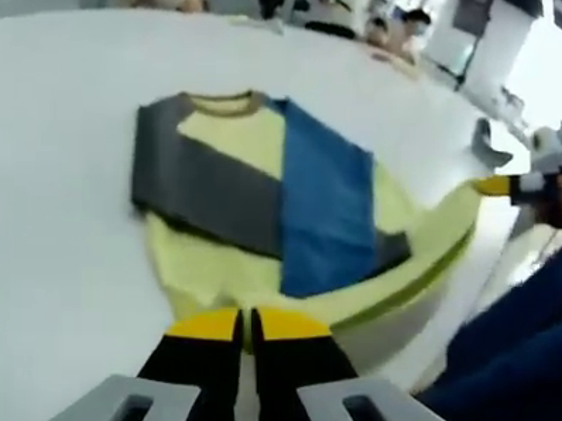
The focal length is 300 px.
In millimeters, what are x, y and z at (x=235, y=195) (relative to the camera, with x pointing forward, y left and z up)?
(307, 47, 15)

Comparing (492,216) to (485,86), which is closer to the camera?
(492,216)

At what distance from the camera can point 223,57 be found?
621 millimetres

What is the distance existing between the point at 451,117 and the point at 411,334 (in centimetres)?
98.5

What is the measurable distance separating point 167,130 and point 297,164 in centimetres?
17.1

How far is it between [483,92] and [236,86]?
3396 millimetres

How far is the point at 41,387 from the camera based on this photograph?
0.12 meters

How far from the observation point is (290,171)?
1.215 feet

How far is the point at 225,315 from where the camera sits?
0.10 m

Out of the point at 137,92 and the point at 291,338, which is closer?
the point at 291,338

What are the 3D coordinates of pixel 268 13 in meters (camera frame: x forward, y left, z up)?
(2.263, 0.067, 1.738)

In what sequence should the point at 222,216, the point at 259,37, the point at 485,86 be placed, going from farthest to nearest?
the point at 485,86, the point at 259,37, the point at 222,216

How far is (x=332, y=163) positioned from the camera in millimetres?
414

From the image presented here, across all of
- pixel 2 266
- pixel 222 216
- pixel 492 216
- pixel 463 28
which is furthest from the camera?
pixel 463 28

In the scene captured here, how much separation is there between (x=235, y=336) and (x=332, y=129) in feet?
1.41

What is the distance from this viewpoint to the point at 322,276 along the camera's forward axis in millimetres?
272

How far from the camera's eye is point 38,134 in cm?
26.7

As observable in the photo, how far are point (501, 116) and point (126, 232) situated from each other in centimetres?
364.6

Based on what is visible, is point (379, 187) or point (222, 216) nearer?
point (222, 216)

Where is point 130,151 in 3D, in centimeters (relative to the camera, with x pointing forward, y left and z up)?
(30.6, 17.0, 6.4)

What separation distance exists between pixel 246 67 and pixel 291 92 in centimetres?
13.0

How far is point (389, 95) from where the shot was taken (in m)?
0.84

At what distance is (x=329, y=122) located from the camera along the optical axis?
53.0cm
